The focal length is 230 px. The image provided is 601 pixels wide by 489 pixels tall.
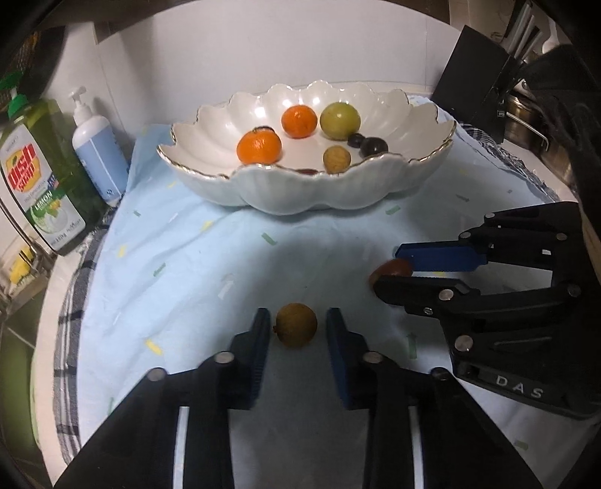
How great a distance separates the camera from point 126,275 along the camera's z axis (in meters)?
0.16

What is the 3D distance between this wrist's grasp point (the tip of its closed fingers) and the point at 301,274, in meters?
0.03

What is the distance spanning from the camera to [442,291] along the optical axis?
0.09 meters

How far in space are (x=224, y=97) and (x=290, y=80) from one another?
10.7 cm

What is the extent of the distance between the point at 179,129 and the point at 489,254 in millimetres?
288

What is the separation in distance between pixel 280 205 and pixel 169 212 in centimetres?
13.7

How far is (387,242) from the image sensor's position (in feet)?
0.51

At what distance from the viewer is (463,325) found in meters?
0.07

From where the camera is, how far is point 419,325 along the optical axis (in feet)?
0.38

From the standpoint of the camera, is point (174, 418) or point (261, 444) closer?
point (174, 418)

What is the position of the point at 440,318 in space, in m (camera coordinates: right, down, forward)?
(0.061, 0.026, 0.082)

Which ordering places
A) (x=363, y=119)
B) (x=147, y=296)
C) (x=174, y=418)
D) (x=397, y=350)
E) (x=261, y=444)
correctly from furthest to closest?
(x=363, y=119), (x=147, y=296), (x=397, y=350), (x=261, y=444), (x=174, y=418)

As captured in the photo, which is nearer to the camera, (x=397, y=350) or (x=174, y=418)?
(x=174, y=418)

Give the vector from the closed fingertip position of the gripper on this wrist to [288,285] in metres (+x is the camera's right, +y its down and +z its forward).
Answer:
(-0.006, -0.017, 0.012)

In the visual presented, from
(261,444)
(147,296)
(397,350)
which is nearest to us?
(261,444)

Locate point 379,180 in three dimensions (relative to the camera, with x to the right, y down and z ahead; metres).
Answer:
(0.045, -0.042, 0.118)

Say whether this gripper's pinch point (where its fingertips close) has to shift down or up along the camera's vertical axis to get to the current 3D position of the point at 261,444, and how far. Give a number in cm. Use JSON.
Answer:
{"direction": "down", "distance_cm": 5.9}

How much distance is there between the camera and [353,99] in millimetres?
261

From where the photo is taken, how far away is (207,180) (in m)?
0.12

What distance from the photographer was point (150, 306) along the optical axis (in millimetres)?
138

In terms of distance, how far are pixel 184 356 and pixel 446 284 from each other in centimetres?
14.4

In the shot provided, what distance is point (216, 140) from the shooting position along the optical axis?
24.4cm

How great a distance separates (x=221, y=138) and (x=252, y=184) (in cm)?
18.6

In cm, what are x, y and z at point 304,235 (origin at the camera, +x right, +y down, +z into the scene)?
(0.5, -1.5, 16.6)

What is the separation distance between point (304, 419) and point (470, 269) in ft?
0.39

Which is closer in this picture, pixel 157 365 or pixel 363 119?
pixel 157 365

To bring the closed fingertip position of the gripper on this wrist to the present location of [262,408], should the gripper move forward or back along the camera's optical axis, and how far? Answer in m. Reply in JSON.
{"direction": "back", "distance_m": 0.033}
